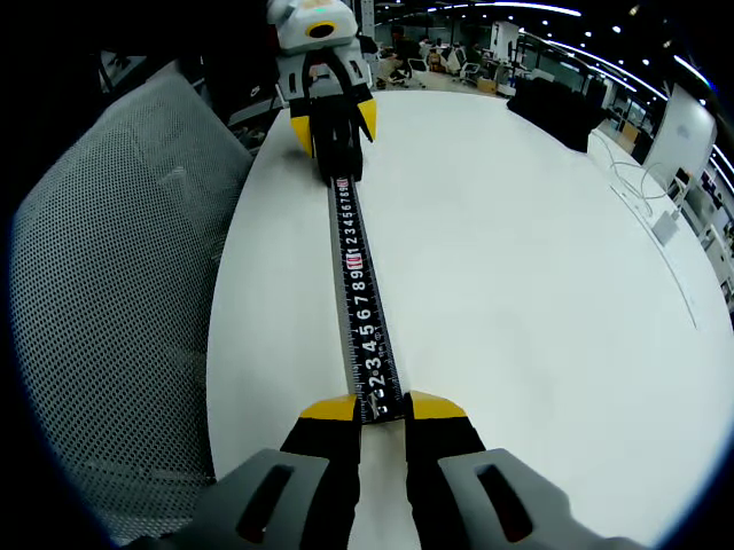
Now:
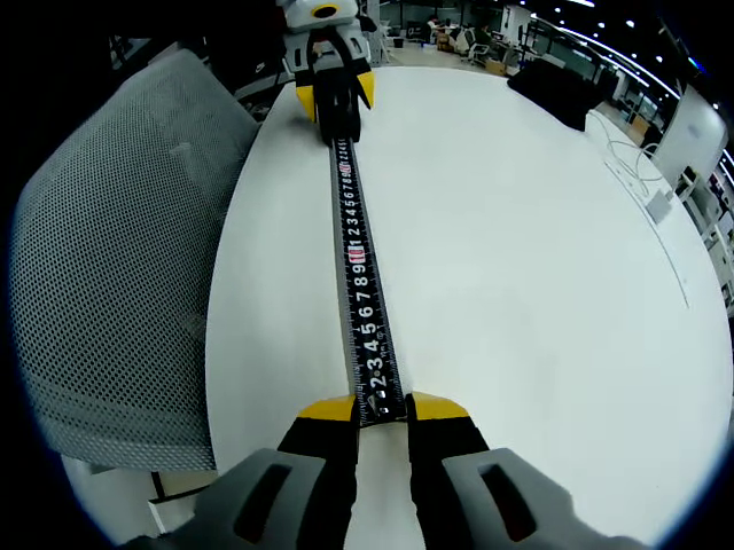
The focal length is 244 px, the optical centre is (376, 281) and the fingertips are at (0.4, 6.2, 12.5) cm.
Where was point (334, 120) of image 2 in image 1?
[333, 157]
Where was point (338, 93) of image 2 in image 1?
[337, 126]
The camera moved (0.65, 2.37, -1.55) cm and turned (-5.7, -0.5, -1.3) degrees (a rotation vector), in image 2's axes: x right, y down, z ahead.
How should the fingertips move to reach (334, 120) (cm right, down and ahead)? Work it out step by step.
Match in image 1: (333, 157)
Lens distortion: too large to triangulate
Depth by eye ~ 21.0 cm
Right of the camera ~ -4.4 cm
Down from the camera ~ -16.6 cm
From the fingertips = (right, down, depth) - fingertips = (-4.4, -16.6, 21.0) - (0.4, 6.2, 12.5) = (-4.8, -22.8, 8.5) cm
Between the fingers? no
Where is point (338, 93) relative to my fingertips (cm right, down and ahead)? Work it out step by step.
Match in image 1: (337, 126)
Lens distortion: too large to triangulate
Depth by eye ~ 19.0 cm
Right of the camera ~ -3.8 cm
Down from the camera ~ -19.0 cm
From the fingertips = (right, down, depth) - fingertips = (-3.8, -19.0, 19.0) - (0.4, 6.2, 12.5) = (-4.2, -25.2, 6.5) cm
Between the fingers? no
